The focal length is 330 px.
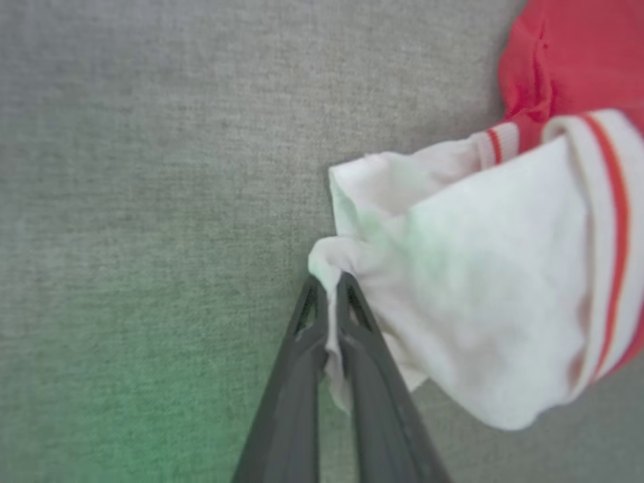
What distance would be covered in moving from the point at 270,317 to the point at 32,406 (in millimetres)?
69

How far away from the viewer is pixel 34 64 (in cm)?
9.0

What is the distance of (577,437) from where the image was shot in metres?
0.132

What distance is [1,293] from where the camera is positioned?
0.089 metres

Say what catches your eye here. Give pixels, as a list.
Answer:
- sleeve (496, 282)

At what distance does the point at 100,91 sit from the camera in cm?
9.3

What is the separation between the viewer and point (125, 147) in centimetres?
9.3

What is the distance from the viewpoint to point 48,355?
0.091 metres

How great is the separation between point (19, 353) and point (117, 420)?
32 millimetres

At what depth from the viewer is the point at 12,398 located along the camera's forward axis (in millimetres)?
90

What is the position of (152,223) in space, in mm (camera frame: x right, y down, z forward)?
(-48, -5, 95)

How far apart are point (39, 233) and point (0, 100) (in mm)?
39

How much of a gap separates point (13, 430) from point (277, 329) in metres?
0.078

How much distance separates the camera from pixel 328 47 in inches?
4.12

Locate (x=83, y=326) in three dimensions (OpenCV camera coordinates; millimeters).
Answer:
(-66, 24, 93)
